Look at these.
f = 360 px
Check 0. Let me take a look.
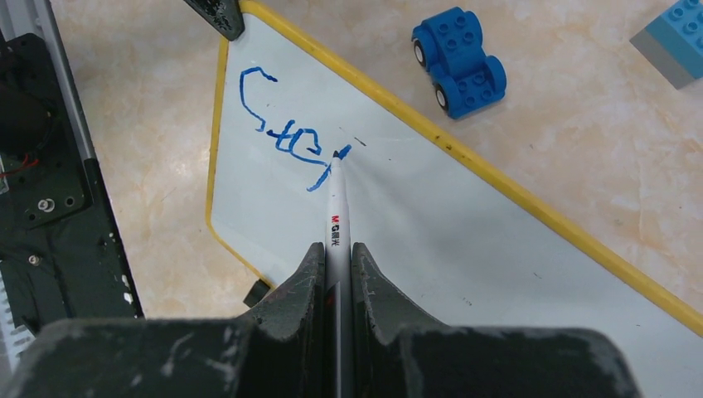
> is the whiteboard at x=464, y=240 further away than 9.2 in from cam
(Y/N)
N.
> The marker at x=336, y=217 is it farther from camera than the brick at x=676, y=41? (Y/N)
N.
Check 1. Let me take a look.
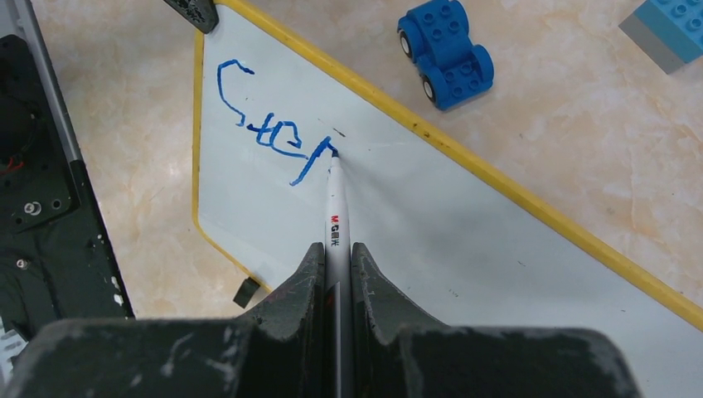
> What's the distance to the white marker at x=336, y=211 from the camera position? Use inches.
6 in.
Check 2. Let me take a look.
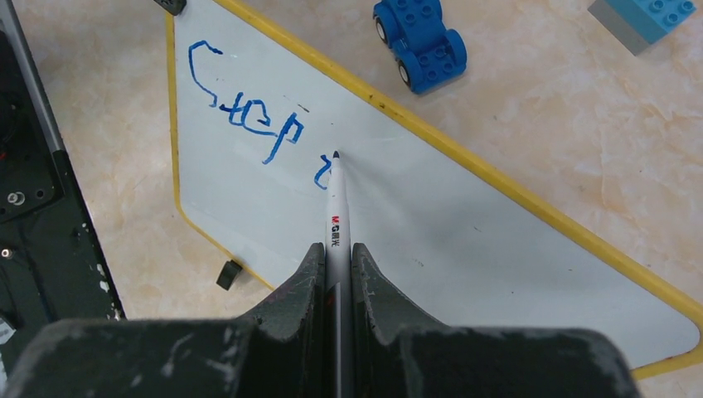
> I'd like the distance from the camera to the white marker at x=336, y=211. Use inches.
6 in.
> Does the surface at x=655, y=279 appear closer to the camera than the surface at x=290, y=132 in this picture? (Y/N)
Y.
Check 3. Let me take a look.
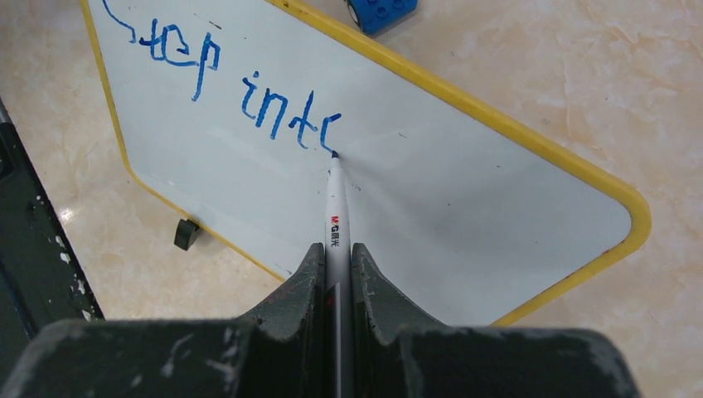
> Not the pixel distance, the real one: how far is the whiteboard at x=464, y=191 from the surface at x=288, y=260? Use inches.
6 in.
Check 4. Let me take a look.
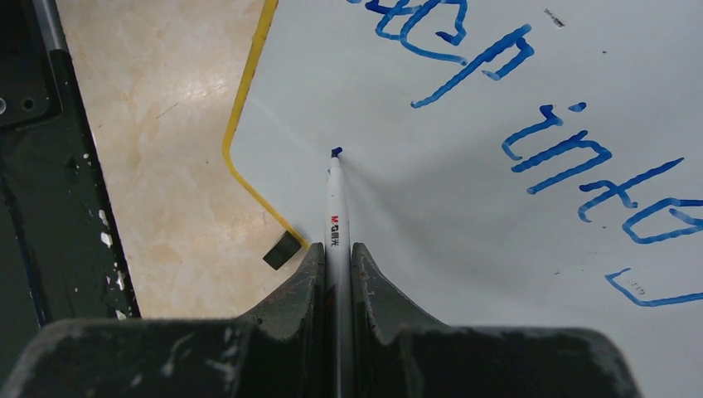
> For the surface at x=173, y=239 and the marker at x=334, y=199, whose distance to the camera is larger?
The surface at x=173, y=239.
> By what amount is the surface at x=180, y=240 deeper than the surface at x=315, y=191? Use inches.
2 in.
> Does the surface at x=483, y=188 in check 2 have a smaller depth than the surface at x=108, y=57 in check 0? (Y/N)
Y.
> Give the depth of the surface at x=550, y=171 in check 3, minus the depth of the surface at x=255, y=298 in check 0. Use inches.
-6 in.
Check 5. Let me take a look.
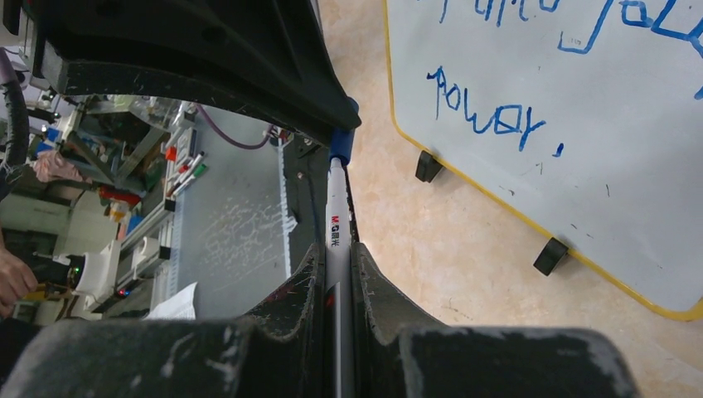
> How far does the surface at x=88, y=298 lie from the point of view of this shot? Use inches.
38 in.
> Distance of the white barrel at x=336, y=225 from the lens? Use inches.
6 in.
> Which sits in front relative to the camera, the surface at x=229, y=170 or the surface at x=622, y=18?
The surface at x=622, y=18.
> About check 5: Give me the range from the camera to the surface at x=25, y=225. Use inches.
181 in.
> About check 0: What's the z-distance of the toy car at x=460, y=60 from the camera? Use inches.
12 in.
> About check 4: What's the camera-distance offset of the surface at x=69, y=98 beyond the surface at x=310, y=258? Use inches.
6 in.
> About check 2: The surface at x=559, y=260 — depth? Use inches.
6 in.
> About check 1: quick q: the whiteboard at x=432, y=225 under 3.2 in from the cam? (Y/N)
N.
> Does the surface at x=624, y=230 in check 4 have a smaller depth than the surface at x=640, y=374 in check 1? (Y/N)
Y.
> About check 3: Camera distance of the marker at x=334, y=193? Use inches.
6 in.
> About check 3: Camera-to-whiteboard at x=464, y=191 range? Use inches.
6 in.
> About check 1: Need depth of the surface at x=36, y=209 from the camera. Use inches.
13 in.
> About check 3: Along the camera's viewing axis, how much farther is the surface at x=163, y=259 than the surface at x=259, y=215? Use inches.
3 in.
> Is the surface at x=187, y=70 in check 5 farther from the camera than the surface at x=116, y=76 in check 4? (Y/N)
N.
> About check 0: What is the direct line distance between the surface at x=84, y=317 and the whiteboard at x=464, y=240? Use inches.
14 in.
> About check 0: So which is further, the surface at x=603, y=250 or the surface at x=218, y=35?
The surface at x=218, y=35.
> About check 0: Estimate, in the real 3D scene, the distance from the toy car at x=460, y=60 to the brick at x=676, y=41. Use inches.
7 in.
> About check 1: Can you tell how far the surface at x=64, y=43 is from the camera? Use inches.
15 in.
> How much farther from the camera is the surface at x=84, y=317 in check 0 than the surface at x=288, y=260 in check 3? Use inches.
3 in.
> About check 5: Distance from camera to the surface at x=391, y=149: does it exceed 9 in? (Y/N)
Y.
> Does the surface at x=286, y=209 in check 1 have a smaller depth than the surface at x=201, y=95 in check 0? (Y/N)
Y.
